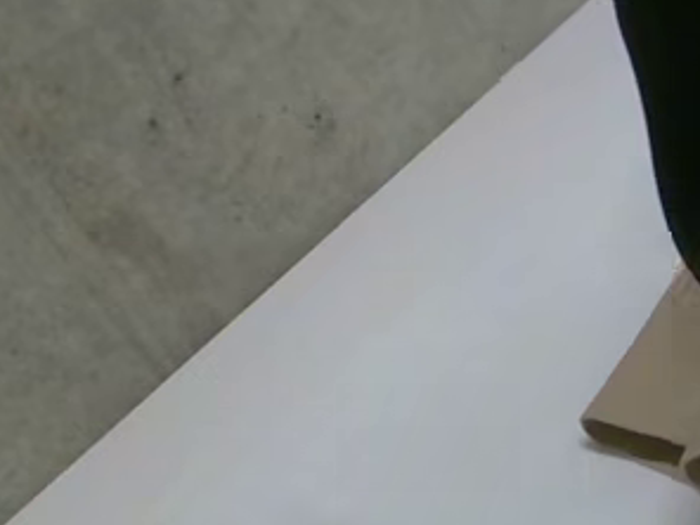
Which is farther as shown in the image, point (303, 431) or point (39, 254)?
point (39, 254)

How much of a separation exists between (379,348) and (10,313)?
26.6 cm

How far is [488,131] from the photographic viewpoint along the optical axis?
2.338 ft

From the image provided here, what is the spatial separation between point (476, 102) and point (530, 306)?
380 mm

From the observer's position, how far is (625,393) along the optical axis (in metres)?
0.345

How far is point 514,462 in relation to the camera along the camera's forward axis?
1.223 ft

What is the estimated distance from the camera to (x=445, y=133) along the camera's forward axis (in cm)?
78.1

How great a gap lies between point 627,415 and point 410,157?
0.460 metres

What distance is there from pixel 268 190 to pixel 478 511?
39.6 cm

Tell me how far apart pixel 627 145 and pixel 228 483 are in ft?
0.959

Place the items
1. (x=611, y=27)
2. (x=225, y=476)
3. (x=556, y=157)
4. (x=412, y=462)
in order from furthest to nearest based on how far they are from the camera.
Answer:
(x=611, y=27) > (x=556, y=157) > (x=225, y=476) > (x=412, y=462)

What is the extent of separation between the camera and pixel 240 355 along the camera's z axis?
0.623 meters

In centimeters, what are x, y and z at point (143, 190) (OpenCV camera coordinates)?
(-15.0, -5.2, 65.9)

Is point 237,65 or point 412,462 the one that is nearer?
point 412,462

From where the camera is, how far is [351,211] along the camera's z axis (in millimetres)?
749

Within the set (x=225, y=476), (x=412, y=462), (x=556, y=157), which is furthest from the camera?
(x=556, y=157)

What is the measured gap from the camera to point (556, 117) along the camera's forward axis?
656 millimetres

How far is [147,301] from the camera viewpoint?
66.5cm

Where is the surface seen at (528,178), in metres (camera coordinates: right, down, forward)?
(0.109, -0.053, 0.594)

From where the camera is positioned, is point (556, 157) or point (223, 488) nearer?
point (223, 488)

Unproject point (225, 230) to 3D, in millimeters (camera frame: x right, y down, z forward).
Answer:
(-94, -24, 695)

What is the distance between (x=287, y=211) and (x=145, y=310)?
5.36 inches

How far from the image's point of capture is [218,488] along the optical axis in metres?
0.487
